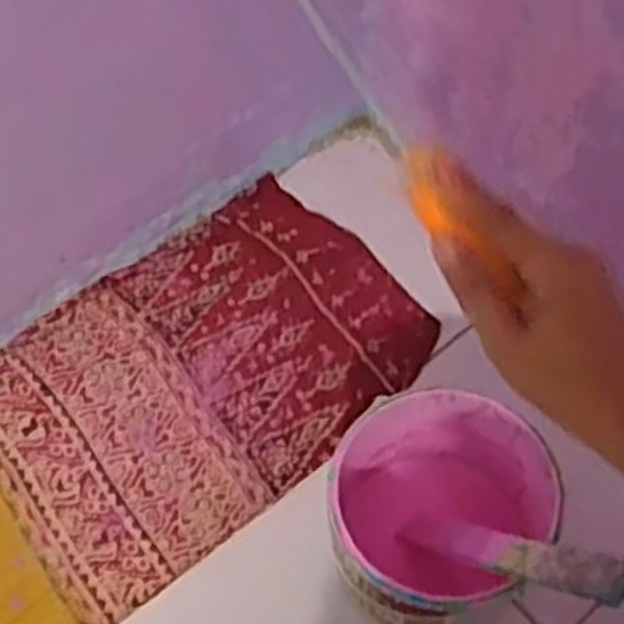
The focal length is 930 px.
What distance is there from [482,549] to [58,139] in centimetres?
55.0

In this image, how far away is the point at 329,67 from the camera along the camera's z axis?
3.536ft

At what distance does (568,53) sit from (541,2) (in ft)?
0.167

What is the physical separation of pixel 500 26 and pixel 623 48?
0.138 metres

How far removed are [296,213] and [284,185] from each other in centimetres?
5.8

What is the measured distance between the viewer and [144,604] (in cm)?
87.9

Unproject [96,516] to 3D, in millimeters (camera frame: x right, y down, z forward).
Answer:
(-217, 206, 928)

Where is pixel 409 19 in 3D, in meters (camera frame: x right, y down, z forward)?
(0.102, -0.302, 1.008)

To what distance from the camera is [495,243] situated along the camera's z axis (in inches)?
18.98

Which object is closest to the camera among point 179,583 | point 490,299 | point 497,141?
point 490,299

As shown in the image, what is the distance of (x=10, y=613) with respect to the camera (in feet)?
2.866

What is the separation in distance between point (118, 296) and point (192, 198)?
5.50 inches

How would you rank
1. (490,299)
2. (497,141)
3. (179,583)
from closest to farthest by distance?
(490,299)
(179,583)
(497,141)

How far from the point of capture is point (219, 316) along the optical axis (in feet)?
3.413

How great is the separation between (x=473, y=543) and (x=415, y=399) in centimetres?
13.1

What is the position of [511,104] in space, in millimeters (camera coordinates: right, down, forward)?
(203, -209, 972)

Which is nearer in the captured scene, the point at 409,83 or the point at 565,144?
the point at 565,144

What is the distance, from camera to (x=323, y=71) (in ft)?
3.525

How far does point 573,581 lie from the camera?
0.622 meters

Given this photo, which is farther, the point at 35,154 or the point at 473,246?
the point at 35,154

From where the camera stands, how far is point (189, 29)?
36.04 inches

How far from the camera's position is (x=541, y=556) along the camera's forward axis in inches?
26.49

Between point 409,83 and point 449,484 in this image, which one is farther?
point 409,83
